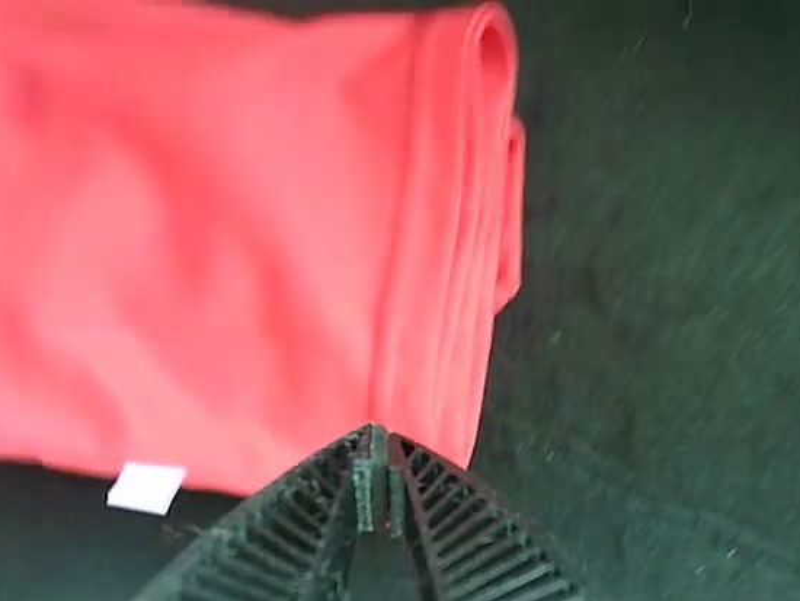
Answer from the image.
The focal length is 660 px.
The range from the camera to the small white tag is 213 mm.
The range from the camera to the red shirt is 215 mm.
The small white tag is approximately 21 mm in width.
